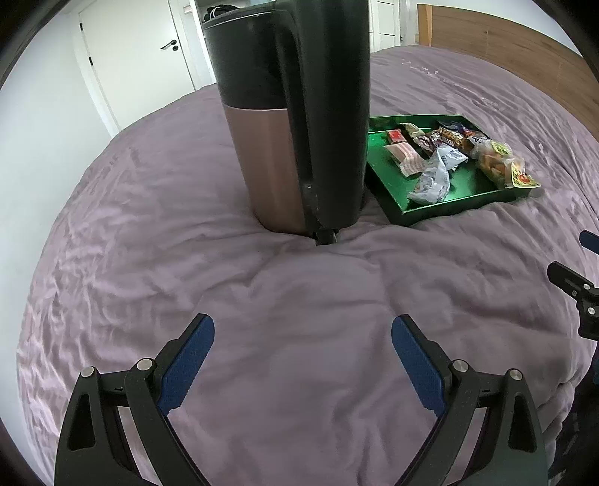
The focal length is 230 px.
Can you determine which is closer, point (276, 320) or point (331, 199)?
point (331, 199)

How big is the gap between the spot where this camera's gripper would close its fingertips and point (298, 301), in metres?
0.054

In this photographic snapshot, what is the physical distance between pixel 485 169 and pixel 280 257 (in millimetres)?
329

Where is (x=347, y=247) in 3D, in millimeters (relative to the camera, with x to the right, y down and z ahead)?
(43, -4, 208)

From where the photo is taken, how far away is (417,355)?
78 mm

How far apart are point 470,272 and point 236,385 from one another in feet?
0.726

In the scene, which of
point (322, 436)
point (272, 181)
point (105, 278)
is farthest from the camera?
point (105, 278)

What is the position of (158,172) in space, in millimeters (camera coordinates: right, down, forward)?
(-262, -148, 354)

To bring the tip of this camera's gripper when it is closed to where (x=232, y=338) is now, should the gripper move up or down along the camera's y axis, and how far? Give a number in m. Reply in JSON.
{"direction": "down", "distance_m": 0.035}

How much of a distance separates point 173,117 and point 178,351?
0.786m

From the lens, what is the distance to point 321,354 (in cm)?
15.4

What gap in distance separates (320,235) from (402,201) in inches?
4.61

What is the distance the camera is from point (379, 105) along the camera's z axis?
392 mm

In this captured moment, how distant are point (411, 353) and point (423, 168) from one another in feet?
0.887

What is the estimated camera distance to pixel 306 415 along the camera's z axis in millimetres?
125

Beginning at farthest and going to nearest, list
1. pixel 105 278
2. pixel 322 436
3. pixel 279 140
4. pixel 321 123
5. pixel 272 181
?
pixel 105 278 > pixel 272 181 > pixel 279 140 > pixel 322 436 > pixel 321 123

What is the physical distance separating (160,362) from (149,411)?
0.026 meters

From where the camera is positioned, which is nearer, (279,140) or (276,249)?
(279,140)

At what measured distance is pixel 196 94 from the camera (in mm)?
736

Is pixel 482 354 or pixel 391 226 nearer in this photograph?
pixel 482 354

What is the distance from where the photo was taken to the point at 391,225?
8.40 inches

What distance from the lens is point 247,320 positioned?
0.179 metres

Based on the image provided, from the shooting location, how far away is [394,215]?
0.741 feet

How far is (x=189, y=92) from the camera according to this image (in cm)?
139.9

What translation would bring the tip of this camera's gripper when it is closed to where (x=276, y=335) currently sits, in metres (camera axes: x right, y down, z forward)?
(-0.017, 0.030, 0.038)

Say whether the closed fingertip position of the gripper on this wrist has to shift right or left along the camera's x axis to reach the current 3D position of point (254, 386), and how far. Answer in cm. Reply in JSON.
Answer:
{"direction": "left", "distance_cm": 3.2}

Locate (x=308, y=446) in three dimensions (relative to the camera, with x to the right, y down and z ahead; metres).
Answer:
(0.006, 0.128, 0.111)
